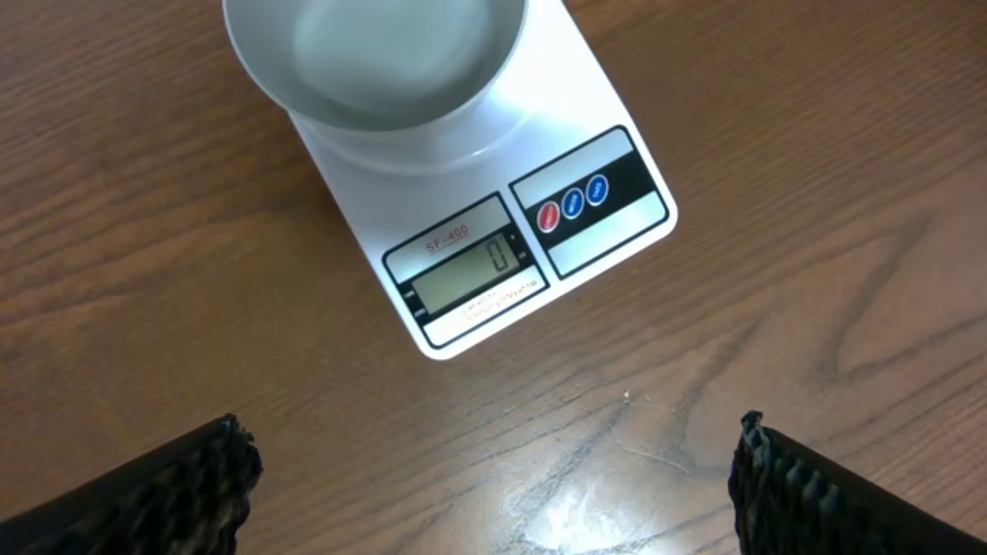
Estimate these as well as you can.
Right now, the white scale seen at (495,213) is 169 mm from the gripper tips.
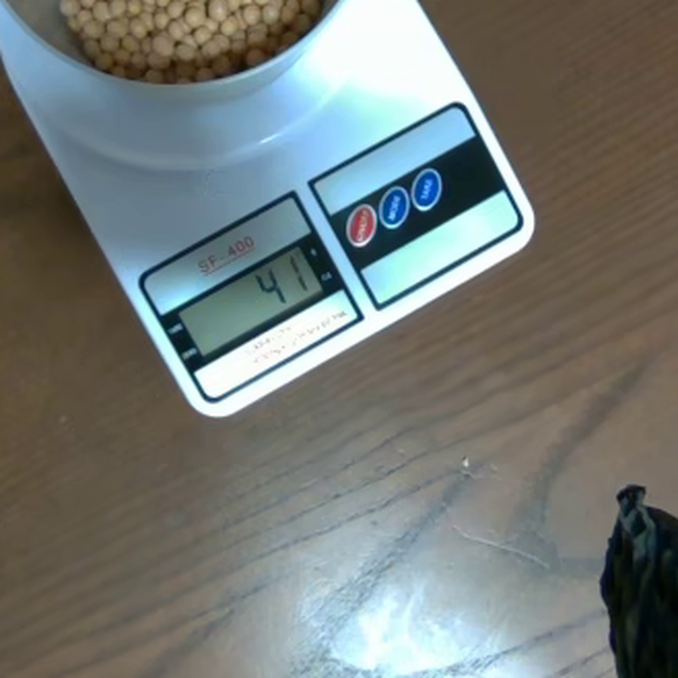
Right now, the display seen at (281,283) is 163 mm from the gripper tips.
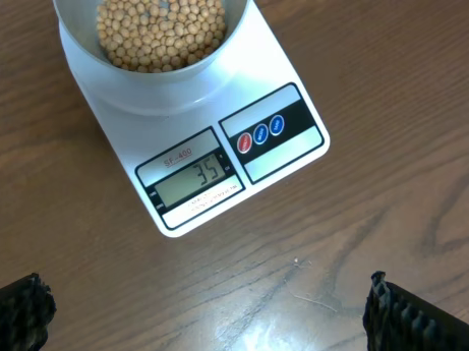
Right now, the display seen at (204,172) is 163 mm from the gripper tips.
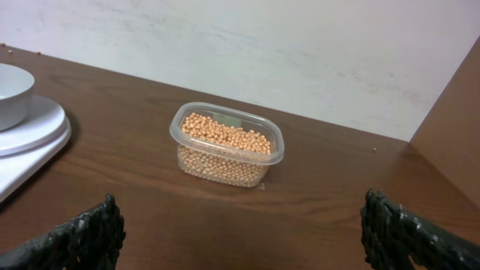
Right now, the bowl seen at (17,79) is 347 mm from the gripper tips.
